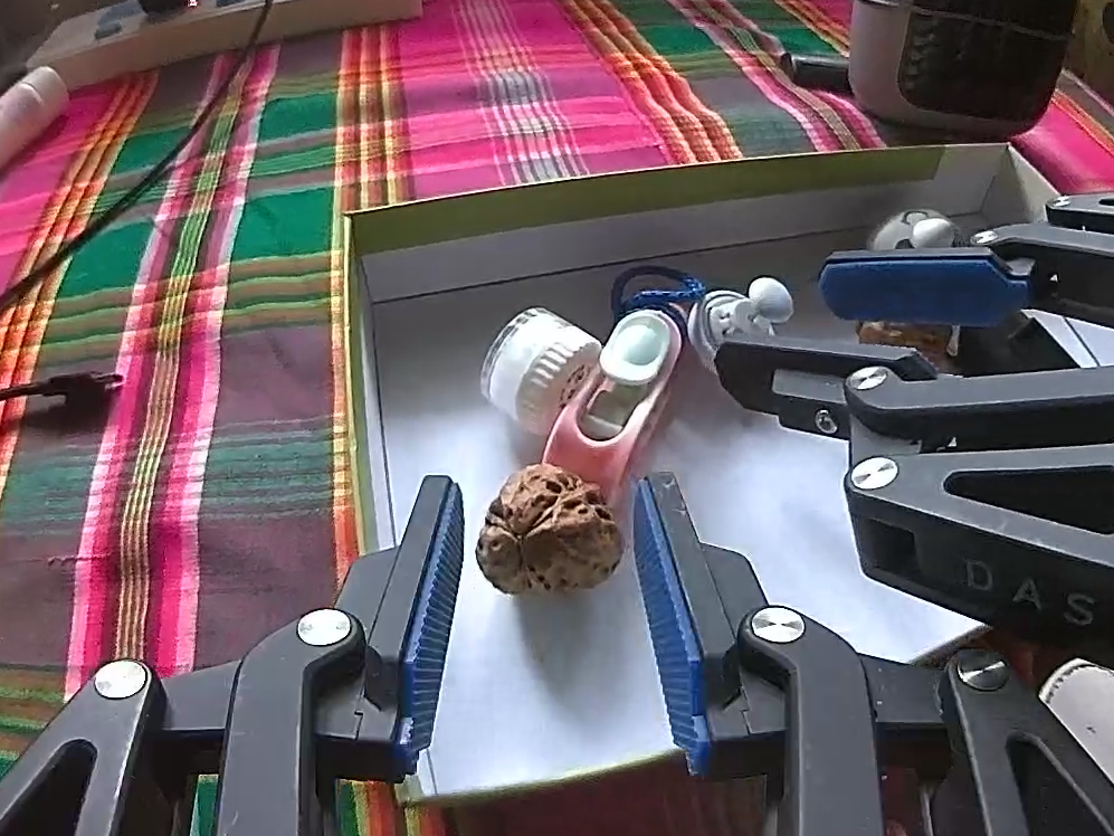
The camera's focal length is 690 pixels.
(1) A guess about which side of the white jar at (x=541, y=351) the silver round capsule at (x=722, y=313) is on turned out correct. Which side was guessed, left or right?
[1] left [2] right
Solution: [2]
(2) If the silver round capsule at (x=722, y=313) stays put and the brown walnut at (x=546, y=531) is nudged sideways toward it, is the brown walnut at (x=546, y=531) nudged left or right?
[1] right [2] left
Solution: [1]
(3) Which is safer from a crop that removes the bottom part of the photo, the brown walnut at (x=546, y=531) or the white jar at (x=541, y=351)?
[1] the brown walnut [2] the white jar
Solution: [2]
